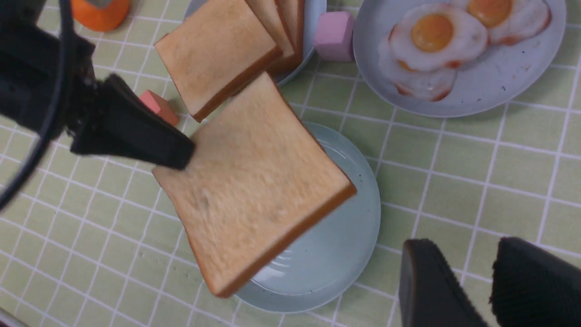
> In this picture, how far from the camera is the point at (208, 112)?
It's roughly 17.3 inches from the lens.
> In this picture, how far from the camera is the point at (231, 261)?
It's roughly 11.0 inches from the lens.
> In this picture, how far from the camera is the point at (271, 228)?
It's roughly 10.9 inches from the lens.
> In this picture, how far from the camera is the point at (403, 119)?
It's roughly 15.9 inches from the lens.
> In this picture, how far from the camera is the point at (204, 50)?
It's roughly 17.7 inches from the lens.
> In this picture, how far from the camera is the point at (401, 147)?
It's roughly 15.7 inches from the lens.
